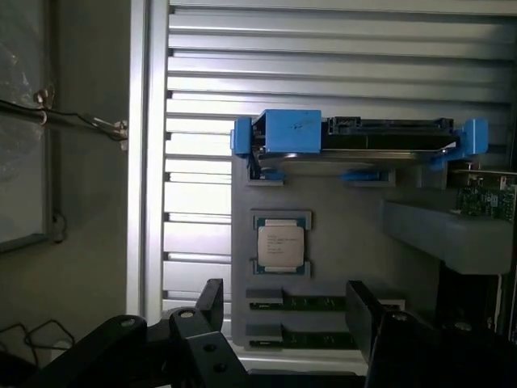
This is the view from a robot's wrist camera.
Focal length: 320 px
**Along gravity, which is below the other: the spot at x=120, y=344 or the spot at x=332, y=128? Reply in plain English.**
The spot at x=332, y=128 is lower.

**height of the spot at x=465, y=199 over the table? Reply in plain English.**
Its height is 4.0 centimeters.

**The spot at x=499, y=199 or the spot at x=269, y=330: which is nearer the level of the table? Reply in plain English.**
The spot at x=269, y=330 is lower.

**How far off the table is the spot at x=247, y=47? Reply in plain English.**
It's 0.0 centimeters up.

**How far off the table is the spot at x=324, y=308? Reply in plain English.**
Its height is 2.8 centimeters.

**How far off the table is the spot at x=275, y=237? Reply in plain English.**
Its height is 2.0 centimeters.

